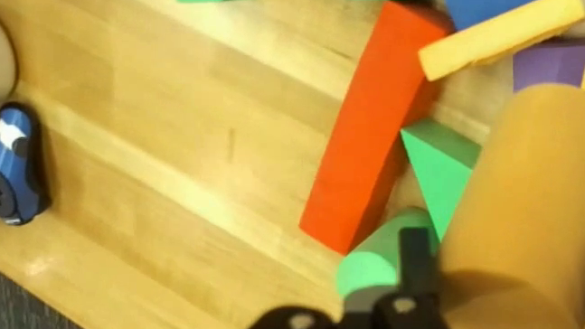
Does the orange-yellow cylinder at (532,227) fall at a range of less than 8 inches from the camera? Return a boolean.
True
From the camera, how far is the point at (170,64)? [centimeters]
Roughly 48.2 centimeters
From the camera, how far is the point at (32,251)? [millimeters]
Roughly 627 millimeters
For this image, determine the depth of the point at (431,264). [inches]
Roughly 5.5 inches
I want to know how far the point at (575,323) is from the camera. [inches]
Roughly 5.2 inches
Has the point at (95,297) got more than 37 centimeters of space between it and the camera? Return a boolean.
True
